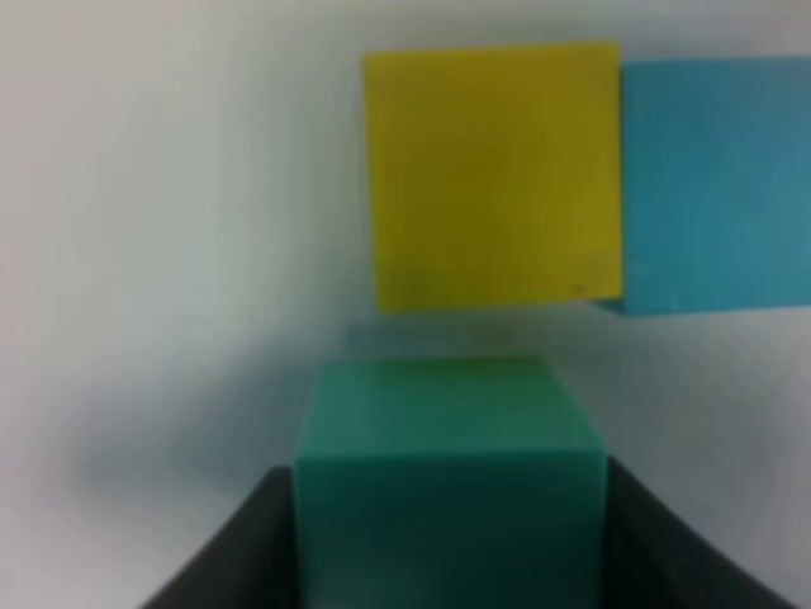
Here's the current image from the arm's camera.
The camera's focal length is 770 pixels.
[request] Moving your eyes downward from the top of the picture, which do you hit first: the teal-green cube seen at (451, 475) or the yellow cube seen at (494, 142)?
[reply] the yellow cube
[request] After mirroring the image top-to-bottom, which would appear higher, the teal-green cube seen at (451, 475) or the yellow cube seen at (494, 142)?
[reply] the teal-green cube
